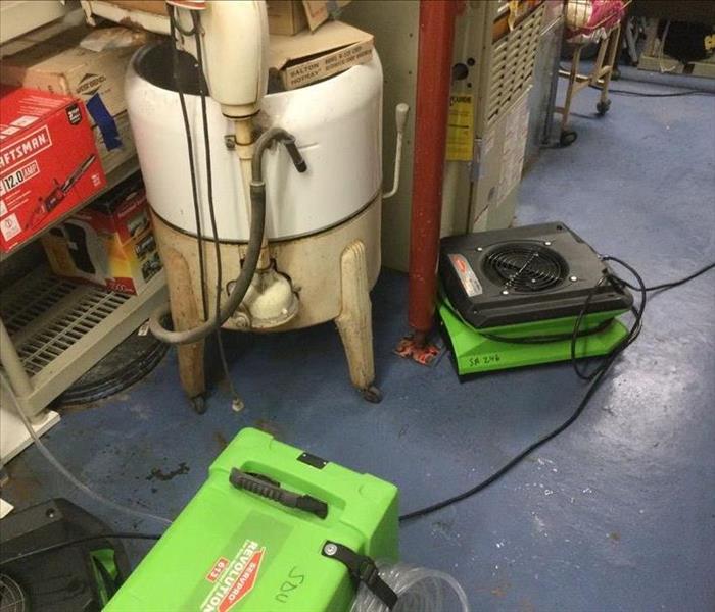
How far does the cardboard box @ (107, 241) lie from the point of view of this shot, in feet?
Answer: ~9 feet.
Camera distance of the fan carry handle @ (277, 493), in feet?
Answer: ~6 feet.
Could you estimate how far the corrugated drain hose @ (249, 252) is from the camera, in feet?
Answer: ~7 feet.
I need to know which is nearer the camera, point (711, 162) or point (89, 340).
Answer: Point (89, 340).
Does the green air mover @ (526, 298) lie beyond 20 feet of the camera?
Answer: No.
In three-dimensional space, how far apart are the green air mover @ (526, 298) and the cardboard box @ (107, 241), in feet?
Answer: ~4 feet.
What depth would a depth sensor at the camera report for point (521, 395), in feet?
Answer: ~9 feet.
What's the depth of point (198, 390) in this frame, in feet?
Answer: ~9 feet.
